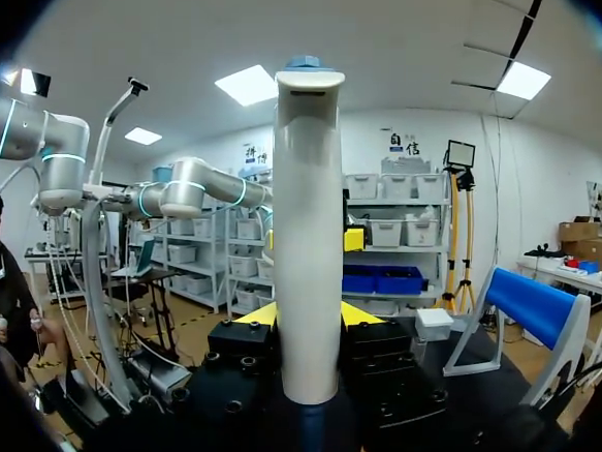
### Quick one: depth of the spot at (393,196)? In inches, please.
72.3 in

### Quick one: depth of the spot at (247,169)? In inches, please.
117.9 in

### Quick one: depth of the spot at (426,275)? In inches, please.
82.8 in

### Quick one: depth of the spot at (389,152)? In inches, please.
90.9 in

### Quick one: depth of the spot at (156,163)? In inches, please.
159.1 in

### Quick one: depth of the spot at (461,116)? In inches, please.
76.8 in

